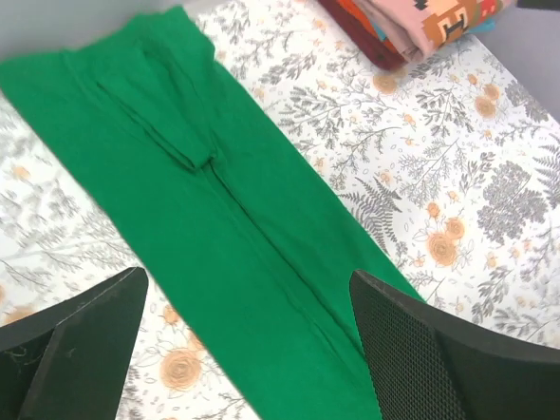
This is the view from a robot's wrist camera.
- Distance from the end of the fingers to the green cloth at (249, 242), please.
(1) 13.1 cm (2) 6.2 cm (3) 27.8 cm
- (3) 27.8 cm
